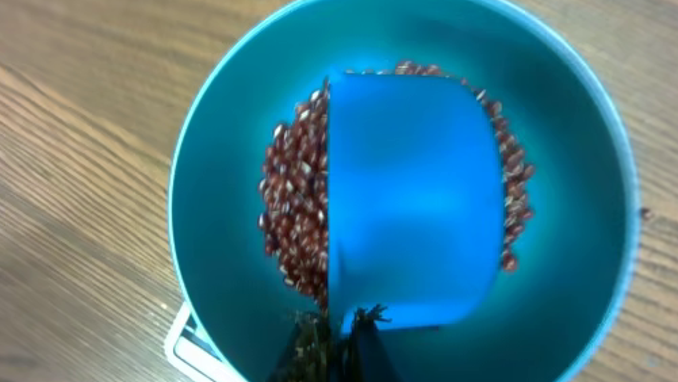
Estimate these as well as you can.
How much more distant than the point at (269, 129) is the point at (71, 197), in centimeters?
7.9 centimetres.
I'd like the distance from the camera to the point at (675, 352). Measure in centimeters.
23.7 centimetres.
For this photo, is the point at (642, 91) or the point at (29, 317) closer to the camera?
The point at (642, 91).
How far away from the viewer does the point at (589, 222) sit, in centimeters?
16.1 centimetres.
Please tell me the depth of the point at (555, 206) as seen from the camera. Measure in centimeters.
18.2 centimetres.
